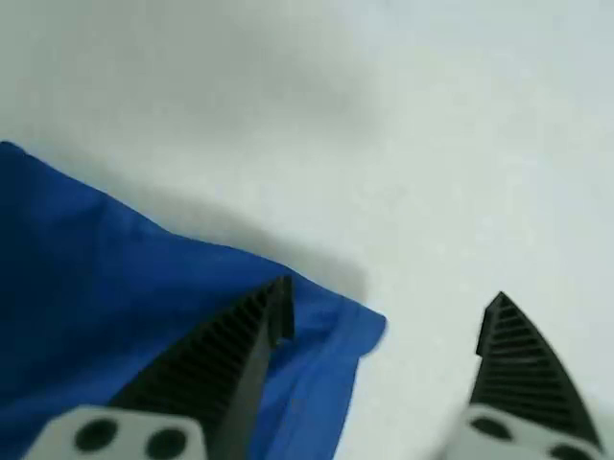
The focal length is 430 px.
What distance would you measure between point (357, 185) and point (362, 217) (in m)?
0.014

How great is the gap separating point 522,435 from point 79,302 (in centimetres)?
16.2

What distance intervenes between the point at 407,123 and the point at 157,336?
137mm

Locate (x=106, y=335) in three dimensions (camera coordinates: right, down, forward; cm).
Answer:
(-8.4, 4.2, 17.5)

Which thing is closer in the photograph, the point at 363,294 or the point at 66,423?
the point at 66,423

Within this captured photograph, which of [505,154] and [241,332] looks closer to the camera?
[241,332]

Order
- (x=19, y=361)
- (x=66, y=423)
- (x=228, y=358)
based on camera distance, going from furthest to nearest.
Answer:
1. (x=19, y=361)
2. (x=228, y=358)
3. (x=66, y=423)

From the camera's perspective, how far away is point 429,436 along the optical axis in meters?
0.205

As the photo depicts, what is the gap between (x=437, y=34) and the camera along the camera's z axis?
18.2 centimetres

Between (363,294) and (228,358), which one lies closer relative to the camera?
(228,358)

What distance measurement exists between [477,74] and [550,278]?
0.325 feet

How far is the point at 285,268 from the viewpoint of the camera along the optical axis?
183 mm

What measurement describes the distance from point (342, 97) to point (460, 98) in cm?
5.2

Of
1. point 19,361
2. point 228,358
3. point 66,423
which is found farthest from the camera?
point 19,361

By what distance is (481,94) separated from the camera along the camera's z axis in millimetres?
187

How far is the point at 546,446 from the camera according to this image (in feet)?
0.231

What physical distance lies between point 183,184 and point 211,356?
0.098m

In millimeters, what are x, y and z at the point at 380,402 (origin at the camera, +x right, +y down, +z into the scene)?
(30, 79, 200)

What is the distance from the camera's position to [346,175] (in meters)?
0.184

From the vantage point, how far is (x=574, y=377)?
0.692ft

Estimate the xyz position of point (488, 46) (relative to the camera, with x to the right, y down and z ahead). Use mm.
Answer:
(74, -79, 185)

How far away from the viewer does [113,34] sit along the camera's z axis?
0.166 m

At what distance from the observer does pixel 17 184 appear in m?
0.161
